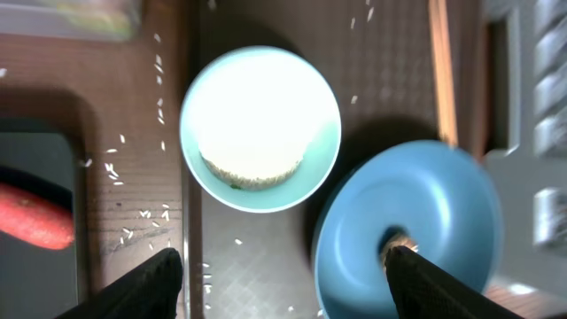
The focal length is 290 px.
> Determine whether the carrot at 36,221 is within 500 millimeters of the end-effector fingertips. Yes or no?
Yes.
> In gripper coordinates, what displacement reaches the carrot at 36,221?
Left: 166 millimeters, down: 49 millimeters, forward: 82 millimeters.
